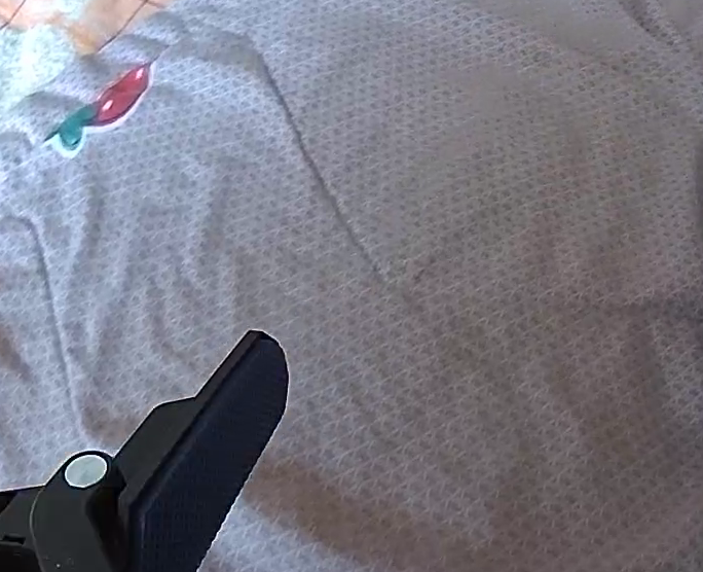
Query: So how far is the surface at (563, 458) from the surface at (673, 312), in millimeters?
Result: About 71mm
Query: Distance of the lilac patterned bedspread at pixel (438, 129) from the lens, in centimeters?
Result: About 24.5cm
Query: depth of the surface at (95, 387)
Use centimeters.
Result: About 19.4cm
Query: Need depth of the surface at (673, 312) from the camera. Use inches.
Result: About 8.0in
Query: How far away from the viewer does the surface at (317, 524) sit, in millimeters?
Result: About 166mm
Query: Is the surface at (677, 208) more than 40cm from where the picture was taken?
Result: Nope
